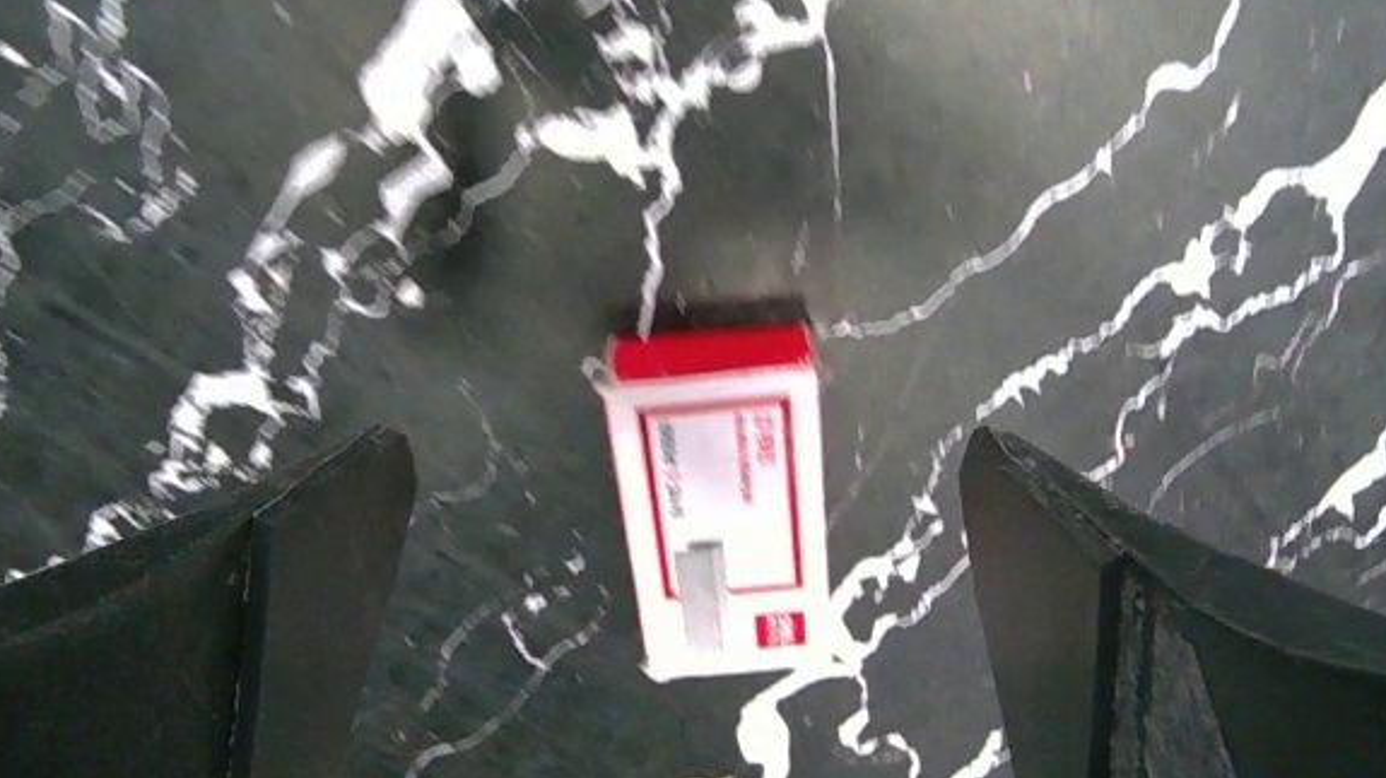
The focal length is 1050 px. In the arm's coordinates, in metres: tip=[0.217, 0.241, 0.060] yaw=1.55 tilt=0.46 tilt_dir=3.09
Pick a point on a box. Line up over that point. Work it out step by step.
Box: pixel (707, 391)
Spot straight below the gripper: (683, 344)
Offset right in the picture ≈ 0.004 m
Offset up in the picture ≈ -0.007 m
Picture right, in the arm's axes = (cos(yaw), sin(yaw)) = (cos(1.55), sin(1.55)) = (0.021, 1.000)
Picture up, in the arm's axes = (-sin(yaw), cos(yaw)) = (-1.000, 0.021)
Move = offset right × picture right + offset up × picture up = 0.004 × (0.021, 1.000) + (-0.007) × (-1.000, 0.021) = (0.007, 0.004) m
Target = tip + move = (0.217, 0.241) + (0.007, 0.004) = (0.224, 0.245) m
Distance to move = √(0.007² + 0.004²) = 0.008 m
Lined up before moving (within 0.02 m)? 0.008 < 0.02, so yes
